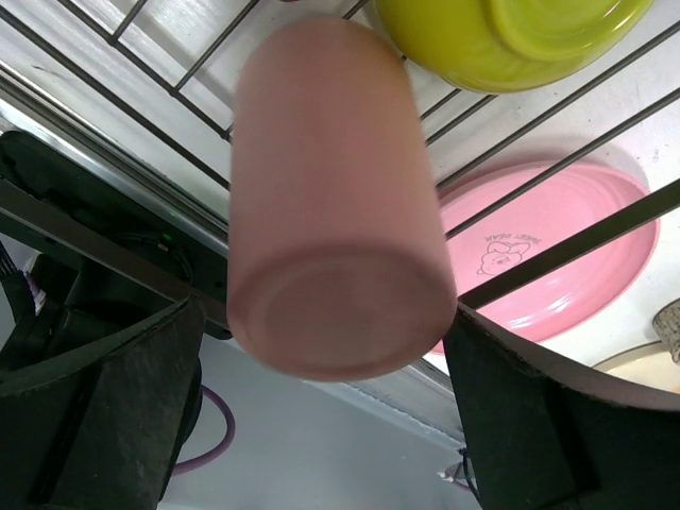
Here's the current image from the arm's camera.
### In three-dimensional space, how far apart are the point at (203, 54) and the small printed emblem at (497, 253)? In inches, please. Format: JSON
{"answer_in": 9.3}

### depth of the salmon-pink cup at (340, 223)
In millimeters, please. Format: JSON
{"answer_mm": 101}

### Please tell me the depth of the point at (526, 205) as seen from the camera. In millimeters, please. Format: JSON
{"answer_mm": 281}

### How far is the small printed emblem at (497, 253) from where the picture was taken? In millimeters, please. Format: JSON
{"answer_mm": 313}

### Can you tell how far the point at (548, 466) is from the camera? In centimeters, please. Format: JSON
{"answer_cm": 7.4}

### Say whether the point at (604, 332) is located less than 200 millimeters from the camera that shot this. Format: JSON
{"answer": false}

